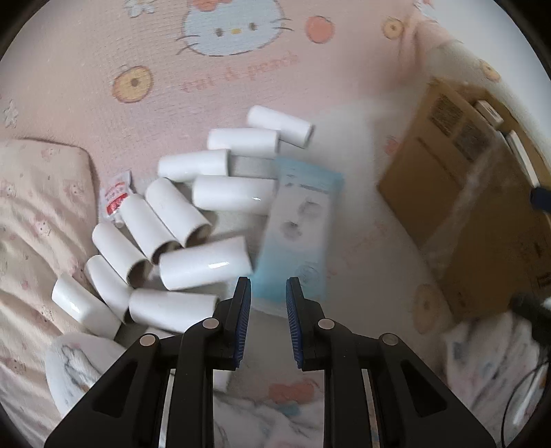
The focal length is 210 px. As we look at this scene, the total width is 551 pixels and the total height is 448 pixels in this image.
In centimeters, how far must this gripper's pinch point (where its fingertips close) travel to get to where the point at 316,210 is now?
12.0

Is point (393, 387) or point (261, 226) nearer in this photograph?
point (393, 387)

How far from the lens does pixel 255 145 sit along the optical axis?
0.270 m

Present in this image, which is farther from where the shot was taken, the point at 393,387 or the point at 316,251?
the point at 316,251

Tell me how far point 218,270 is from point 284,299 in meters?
0.072

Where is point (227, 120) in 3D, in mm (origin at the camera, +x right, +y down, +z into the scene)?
(-70, -176, 316)

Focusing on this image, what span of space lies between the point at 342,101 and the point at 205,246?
37.6cm

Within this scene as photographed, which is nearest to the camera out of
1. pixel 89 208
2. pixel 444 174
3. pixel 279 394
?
pixel 444 174

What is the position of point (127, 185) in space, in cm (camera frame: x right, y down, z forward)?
(-23.0, -6.7, 28.2)

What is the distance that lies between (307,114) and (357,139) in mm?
102

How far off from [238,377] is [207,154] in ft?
0.917

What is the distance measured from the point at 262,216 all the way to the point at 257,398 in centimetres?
22.5

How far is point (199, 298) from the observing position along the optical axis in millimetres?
217

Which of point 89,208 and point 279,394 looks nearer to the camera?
point 279,394

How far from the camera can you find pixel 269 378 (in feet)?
0.639

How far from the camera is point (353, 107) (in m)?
0.353

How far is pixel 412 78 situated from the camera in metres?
0.318

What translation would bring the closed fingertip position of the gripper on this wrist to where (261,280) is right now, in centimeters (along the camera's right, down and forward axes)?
(-0.7, 1.8, 7.4)

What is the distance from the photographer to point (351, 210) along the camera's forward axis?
10.57 inches

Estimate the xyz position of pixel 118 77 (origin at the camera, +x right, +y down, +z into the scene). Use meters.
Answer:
(-0.229, -0.228, 0.197)

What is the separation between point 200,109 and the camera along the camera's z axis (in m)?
0.291

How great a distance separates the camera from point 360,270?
23.9 centimetres

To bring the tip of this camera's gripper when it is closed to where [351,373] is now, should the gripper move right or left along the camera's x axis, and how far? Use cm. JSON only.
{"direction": "right", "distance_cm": 2.6}

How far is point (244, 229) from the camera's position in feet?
0.864

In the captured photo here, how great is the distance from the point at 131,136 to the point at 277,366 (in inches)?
15.24

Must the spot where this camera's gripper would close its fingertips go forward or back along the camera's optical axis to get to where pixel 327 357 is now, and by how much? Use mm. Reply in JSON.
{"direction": "back", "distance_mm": 66}

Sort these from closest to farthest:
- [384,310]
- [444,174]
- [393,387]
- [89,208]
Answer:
[393,387] < [444,174] < [384,310] < [89,208]
